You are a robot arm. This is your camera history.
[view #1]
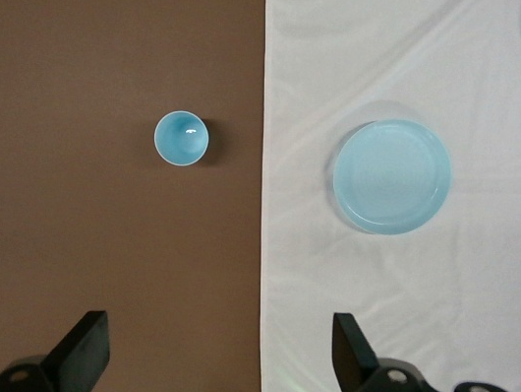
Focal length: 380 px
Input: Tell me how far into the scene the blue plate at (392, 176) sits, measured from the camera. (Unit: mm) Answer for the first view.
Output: Close to 620 millimetres.
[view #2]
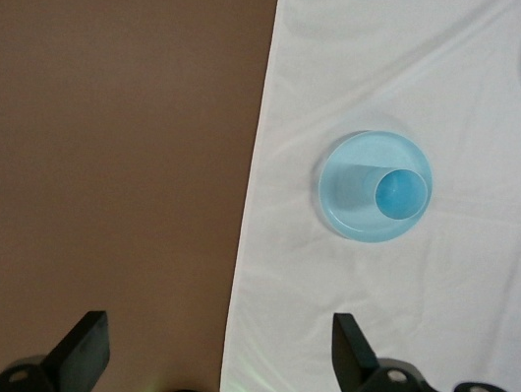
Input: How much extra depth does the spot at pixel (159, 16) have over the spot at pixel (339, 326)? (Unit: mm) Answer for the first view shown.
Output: Around 438 millimetres, I think.
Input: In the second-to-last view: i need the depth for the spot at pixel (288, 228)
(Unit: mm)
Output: It's 637 millimetres away.
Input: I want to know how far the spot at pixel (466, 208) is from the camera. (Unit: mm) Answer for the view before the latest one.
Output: It's roughly 634 millimetres from the lens.
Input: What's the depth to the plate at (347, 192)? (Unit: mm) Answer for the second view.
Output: Maybe 635 millimetres.
